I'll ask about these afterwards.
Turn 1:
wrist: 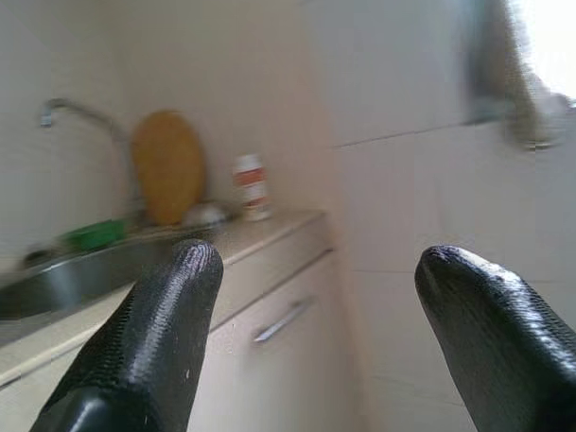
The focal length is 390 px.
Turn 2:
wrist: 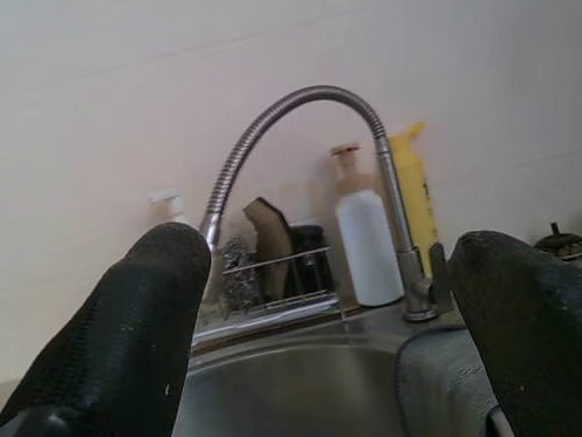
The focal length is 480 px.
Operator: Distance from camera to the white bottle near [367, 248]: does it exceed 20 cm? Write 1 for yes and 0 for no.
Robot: 1
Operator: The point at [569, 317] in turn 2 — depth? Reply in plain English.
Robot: Around 6.6 cm.
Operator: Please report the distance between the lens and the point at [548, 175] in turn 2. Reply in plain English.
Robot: Roughly 61.3 cm from the viewpoint.
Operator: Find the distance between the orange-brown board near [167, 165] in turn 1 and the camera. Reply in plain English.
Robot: The camera is 91.2 cm from the orange-brown board near [167, 165] in turn 1.
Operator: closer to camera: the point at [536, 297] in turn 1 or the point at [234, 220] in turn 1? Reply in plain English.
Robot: The point at [536, 297] in turn 1, it seems.
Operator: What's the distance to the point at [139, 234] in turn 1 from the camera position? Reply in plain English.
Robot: It's roughly 90.0 cm from the lens.
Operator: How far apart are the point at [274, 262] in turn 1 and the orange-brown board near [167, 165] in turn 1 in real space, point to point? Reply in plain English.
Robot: Looks like 43.4 cm.
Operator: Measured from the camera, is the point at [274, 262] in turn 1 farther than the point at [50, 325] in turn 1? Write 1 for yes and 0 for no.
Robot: 1
